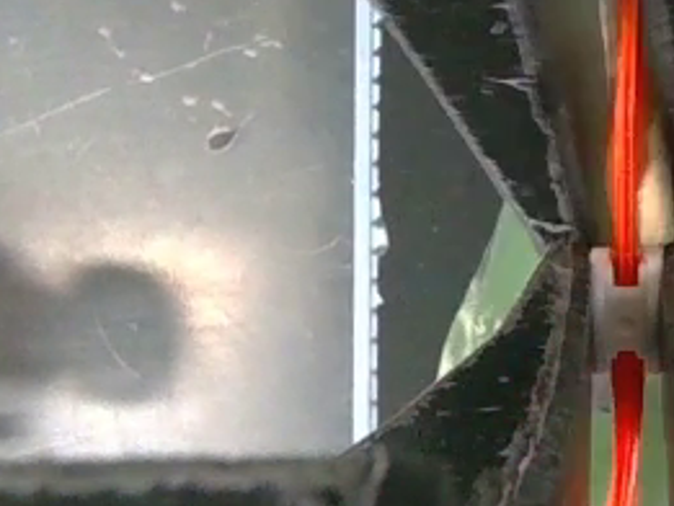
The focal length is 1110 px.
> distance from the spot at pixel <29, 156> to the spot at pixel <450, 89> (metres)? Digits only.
0.395
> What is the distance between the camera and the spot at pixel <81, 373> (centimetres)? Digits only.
48.7
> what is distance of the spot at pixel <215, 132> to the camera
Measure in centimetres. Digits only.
46.5
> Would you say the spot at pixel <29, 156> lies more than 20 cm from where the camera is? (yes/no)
yes
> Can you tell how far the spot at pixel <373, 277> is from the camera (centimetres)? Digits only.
42.8
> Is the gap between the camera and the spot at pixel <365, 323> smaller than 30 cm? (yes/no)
no
